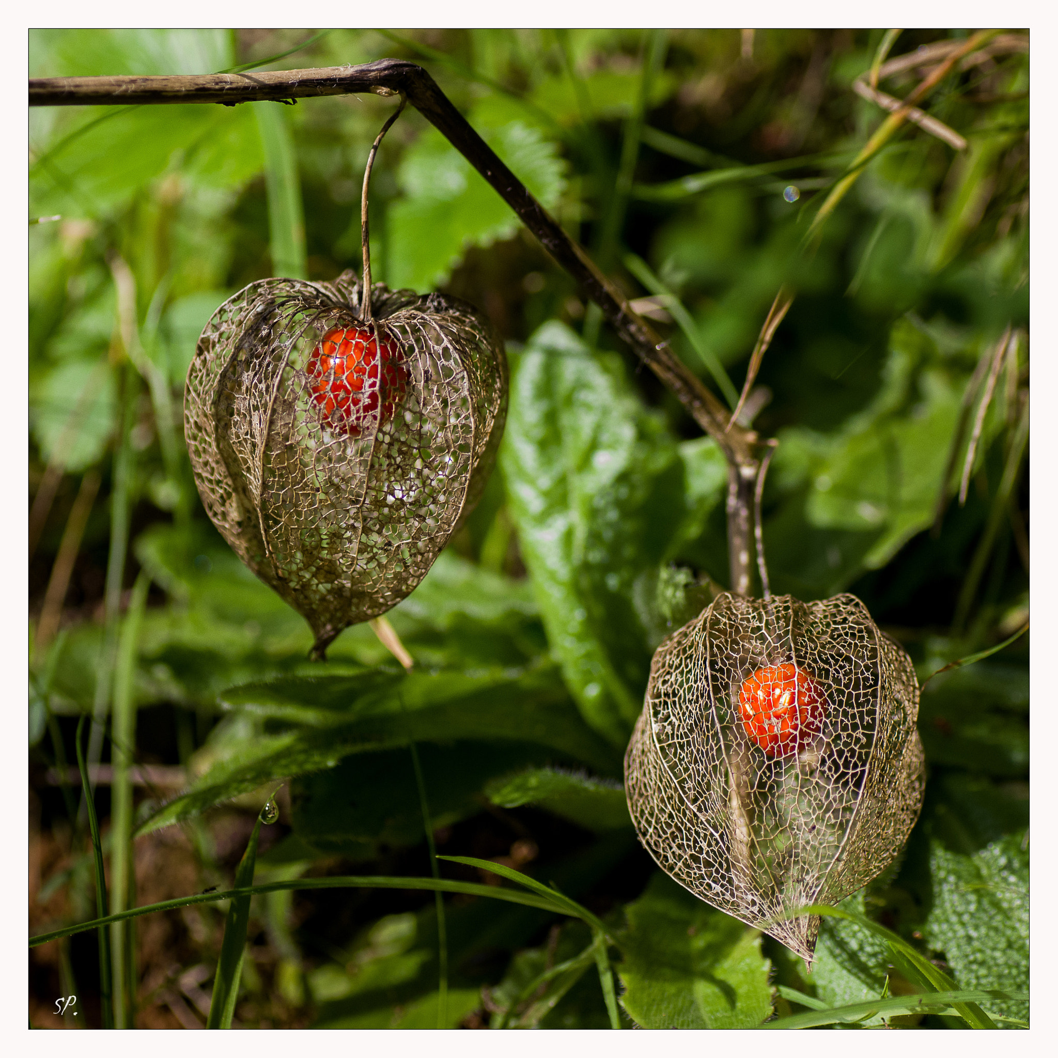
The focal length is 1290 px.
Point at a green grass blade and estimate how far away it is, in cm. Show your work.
Pixel: (322, 882)
Opposite edges: (30, 940), (576, 911)
Apparent size = √((576 - 30)² + (940 - 911)²) = 547 px
Physical size ≈ 7.6 cm
Depth = focal length · physical size / apparent size = 1290 · 7.6 / 547 = 17.9 cm
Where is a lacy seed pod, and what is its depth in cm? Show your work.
Pixel: (343, 437)
Opposite edges: (314, 653), (356, 278)
Apparent size = √((356 - 314)² + (653 - 278)²) = 377 px
Physical size ≈ 4.9 cm
Depth = focal length · physical size / apparent size = 1290 · 4.9 / 377 = 16.8 cm
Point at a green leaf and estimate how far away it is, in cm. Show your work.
Pixel: (386, 727)
Opposite edges: (141, 828), (564, 697)
Apparent size = √((564 - 141)² + (828 - 697)²) = 443 px
Physical size ≈ 7.4 cm
Depth = focal length · physical size / apparent size = 1290 · 7.4 / 443 = 21.5 cm
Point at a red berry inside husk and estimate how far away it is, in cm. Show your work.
Pixel: (357, 378)
Opposite edges: (357, 327), (357, 436)
Apparent size = 436 - 327 = 109 px
Physical size ≈ 1.4 cm
Depth = focal length · physical size / apparent size = 1290 · 1.4 / 109 = 16.6 cm
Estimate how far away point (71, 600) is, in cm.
30.2
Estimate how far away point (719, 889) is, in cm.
17.0
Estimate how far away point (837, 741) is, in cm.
17.6
